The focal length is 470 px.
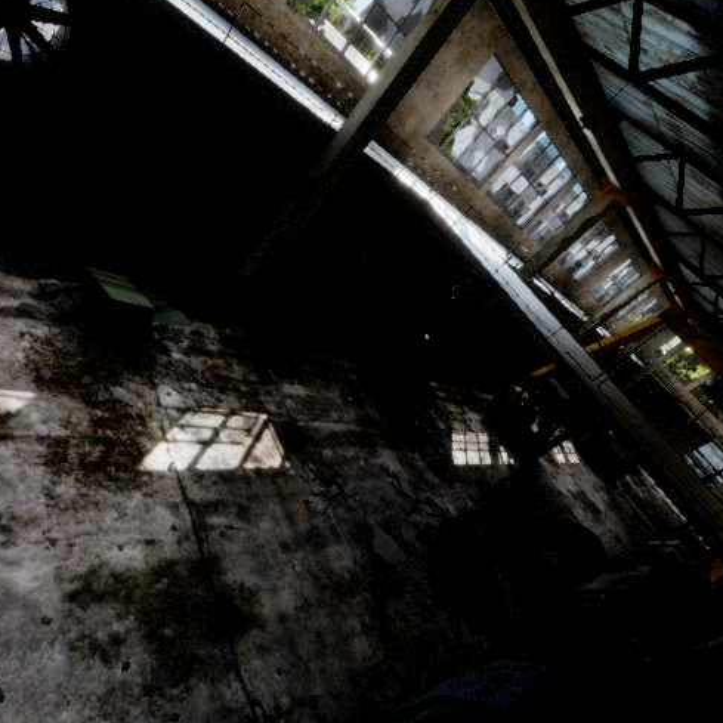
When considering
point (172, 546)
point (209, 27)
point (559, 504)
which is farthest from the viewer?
point (559, 504)

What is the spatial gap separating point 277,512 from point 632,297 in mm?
22519

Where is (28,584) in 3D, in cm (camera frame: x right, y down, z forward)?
(-338, 227, 433)

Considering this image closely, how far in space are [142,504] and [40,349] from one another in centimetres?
272

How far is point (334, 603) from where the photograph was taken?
6889 mm

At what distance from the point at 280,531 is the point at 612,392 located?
937 cm

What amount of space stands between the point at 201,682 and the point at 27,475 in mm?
3092

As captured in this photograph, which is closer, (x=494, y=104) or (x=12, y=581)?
(x=12, y=581)

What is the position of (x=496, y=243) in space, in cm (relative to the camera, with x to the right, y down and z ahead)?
(527, -460, 1998)

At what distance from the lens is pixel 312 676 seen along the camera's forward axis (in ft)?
19.0

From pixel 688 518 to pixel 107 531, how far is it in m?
9.64

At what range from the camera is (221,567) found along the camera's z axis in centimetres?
598

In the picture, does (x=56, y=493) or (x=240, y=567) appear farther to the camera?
(x=240, y=567)

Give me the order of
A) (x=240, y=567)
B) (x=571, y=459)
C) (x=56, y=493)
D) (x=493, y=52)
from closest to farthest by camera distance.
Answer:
1. (x=56, y=493)
2. (x=240, y=567)
3. (x=493, y=52)
4. (x=571, y=459)

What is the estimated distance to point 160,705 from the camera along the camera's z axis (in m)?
4.39

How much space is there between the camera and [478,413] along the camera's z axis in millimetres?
17583

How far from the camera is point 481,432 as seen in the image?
16414 mm

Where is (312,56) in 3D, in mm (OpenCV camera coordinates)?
(-1201, -7026, 11697)

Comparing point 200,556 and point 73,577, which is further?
point 200,556

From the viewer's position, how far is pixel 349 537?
8.15 meters

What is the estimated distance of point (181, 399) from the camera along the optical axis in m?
7.63

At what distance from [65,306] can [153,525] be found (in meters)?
3.83

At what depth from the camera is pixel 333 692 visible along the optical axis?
584 cm
